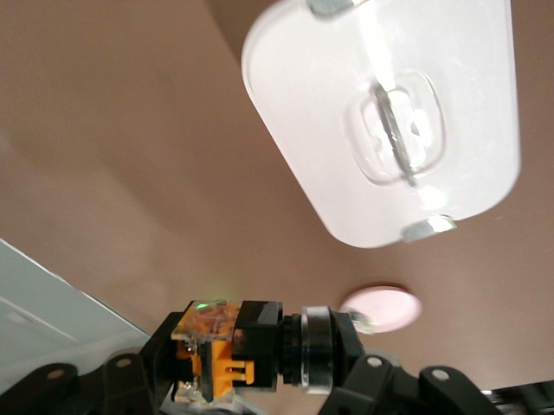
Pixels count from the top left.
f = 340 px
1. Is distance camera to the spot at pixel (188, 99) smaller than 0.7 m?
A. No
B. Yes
B
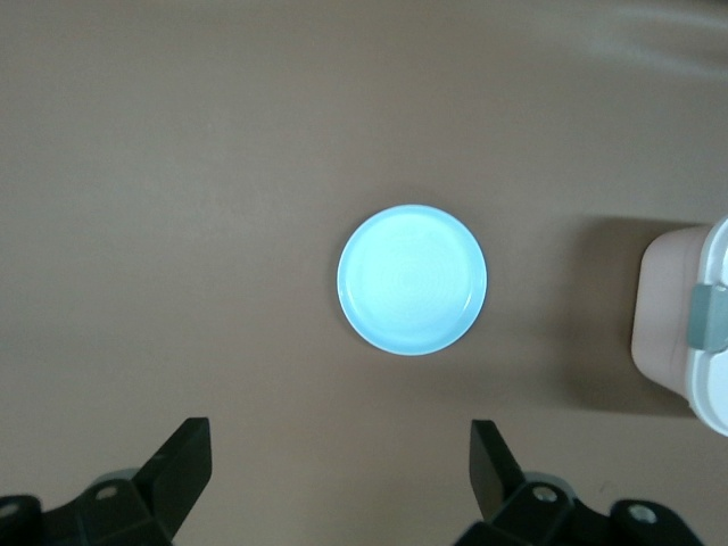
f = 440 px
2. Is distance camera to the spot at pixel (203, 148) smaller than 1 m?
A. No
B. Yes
B
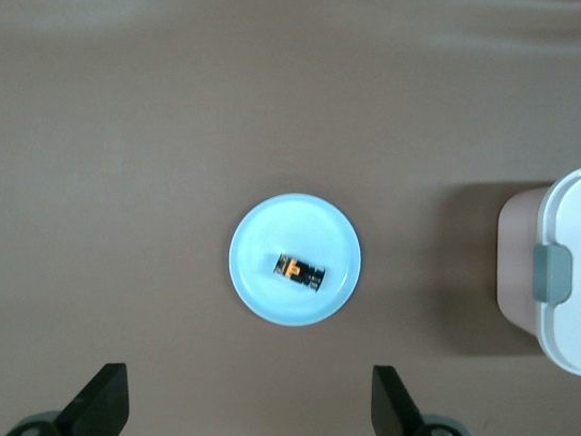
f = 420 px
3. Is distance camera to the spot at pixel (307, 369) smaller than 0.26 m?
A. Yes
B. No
B
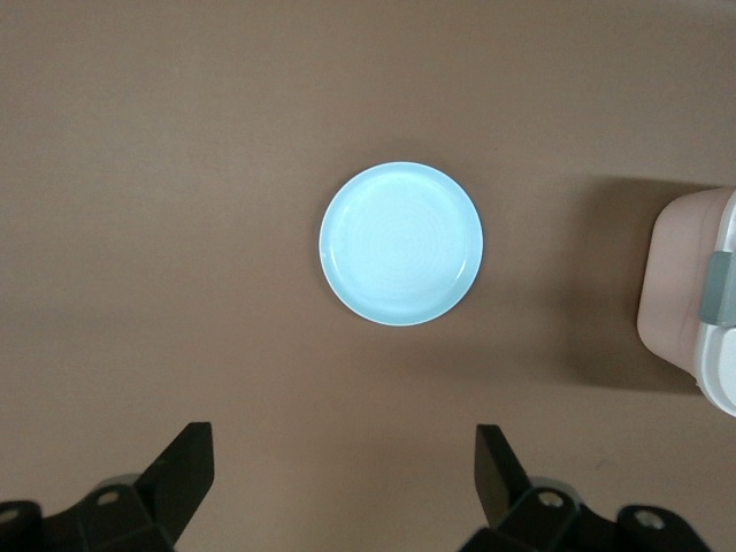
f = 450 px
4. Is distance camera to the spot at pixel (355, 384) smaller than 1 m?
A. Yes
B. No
A
